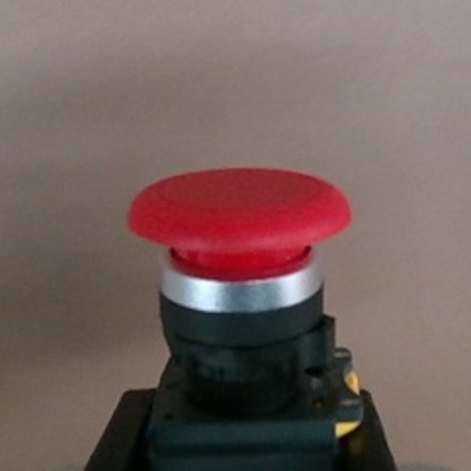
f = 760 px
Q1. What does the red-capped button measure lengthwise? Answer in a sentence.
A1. In the real world, the longest dimension of the red-capped button is about 1.5 inches.

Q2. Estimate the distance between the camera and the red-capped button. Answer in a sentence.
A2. The range from the camera to the red-capped button is 4.9 inches.

